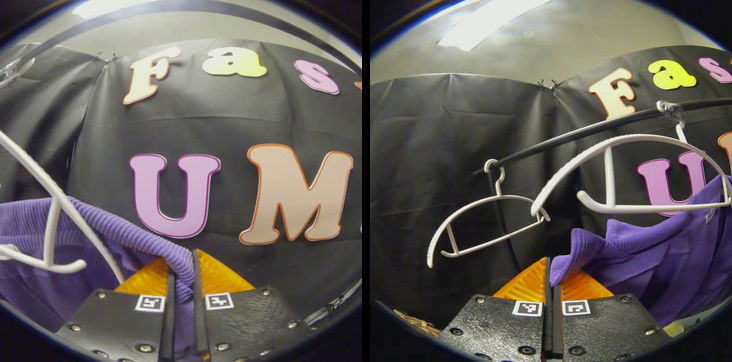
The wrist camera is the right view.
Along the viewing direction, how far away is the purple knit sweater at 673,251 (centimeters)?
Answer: 12.3 cm
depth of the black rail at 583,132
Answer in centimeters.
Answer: 25.0 cm
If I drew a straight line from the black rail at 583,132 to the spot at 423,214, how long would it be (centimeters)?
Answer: 51.7 cm
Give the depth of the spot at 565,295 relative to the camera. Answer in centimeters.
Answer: 7.5 cm
